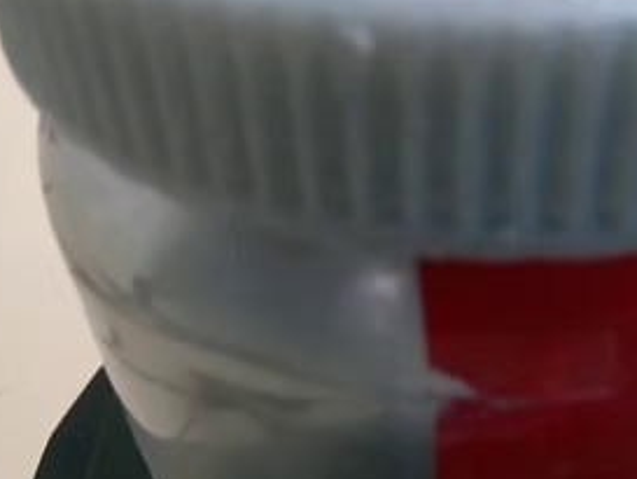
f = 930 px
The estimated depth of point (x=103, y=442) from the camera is 8.9 centimeters.
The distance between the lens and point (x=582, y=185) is 4.9 centimeters.
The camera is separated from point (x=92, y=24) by 5.2 centimeters.
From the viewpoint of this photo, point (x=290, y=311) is 5.7 centimeters away.
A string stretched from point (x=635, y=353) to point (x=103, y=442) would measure 5.4 centimeters.
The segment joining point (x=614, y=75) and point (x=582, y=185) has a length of 0.7 centimeters.
